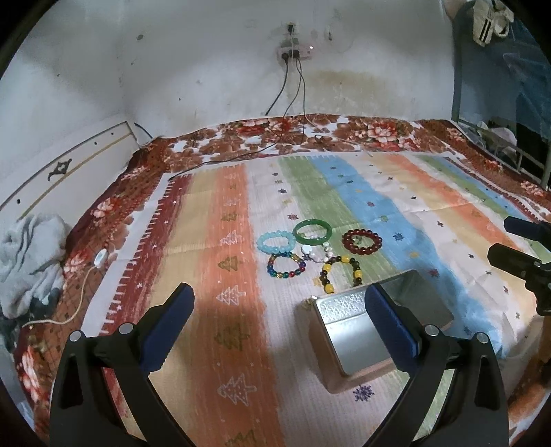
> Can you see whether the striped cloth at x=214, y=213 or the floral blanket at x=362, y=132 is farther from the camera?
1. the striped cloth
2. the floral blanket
2
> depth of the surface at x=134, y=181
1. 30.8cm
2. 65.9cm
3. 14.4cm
2
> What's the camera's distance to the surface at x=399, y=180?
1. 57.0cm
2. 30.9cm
1
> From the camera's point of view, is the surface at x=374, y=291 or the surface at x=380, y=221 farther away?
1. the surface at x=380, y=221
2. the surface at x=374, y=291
1
